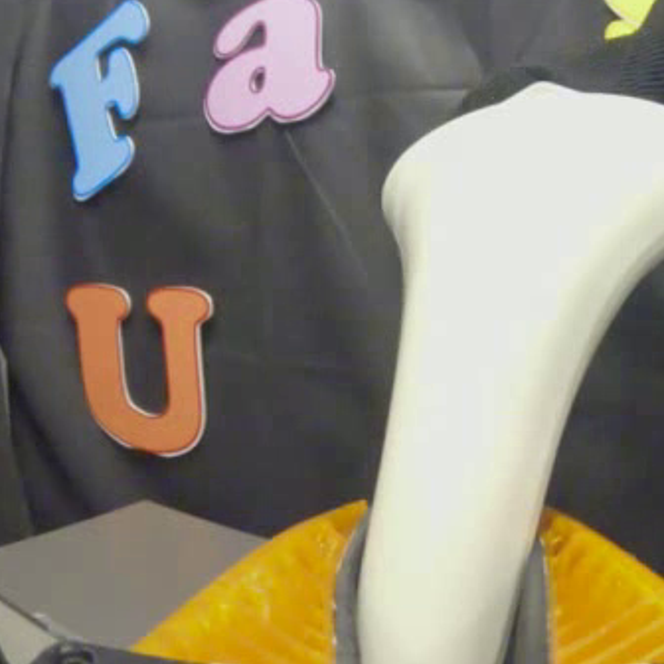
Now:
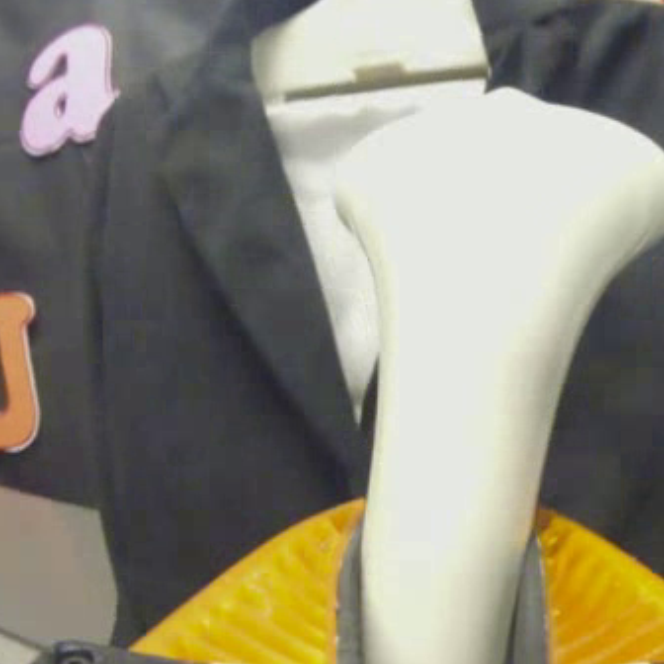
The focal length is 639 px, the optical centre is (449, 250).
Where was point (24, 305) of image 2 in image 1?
[199, 300]
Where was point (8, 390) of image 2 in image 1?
[170, 390]
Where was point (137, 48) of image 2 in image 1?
[352, 22]
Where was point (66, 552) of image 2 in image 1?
hidden
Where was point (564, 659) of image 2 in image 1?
on the gripper
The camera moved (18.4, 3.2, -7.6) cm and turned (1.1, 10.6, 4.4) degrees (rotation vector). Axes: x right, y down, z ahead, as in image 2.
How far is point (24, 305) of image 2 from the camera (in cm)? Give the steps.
In image 1: (199, 300)
Lens distortion: too large to triangulate
Depth by eye ≈ 83.3 cm
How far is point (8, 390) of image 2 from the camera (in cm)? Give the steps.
In image 1: (170, 390)
Lens distortion: too large to triangulate
Depth by eye ≈ 83.3 cm
